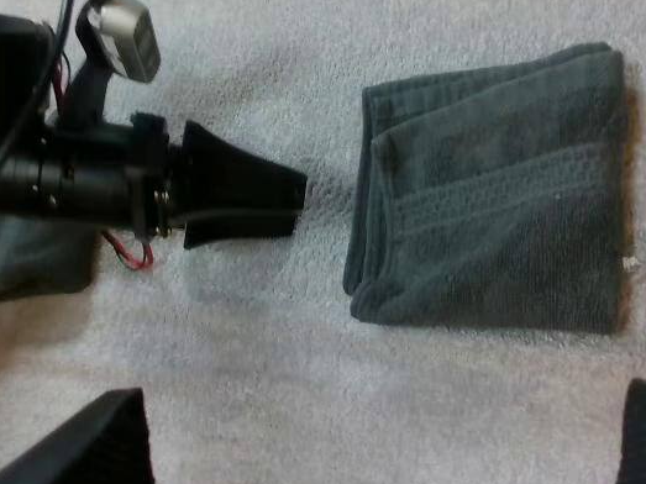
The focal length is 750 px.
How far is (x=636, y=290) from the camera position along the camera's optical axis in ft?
1.175

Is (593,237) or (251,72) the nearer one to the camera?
(593,237)

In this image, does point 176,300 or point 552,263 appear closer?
point 552,263

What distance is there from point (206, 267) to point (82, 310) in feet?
0.382

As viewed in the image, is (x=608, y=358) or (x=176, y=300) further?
(x=176, y=300)

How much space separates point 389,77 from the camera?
0.469 metres

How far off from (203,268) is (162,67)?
0.177 m

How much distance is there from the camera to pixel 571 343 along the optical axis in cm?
36.8

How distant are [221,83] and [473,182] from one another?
0.222 metres

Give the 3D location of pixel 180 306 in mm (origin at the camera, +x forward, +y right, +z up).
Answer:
(508, -95, -44)

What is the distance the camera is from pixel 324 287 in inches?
17.81

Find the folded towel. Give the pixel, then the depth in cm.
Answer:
(498,191), 40.2 cm

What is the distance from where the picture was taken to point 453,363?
0.397 m

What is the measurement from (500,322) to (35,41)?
0.863ft

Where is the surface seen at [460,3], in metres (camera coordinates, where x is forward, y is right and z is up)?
(0.455, 0.083, 0.145)

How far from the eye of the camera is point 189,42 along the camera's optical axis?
57.5 centimetres

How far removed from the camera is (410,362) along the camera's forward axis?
410 mm

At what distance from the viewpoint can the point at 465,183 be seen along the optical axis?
1.359 ft
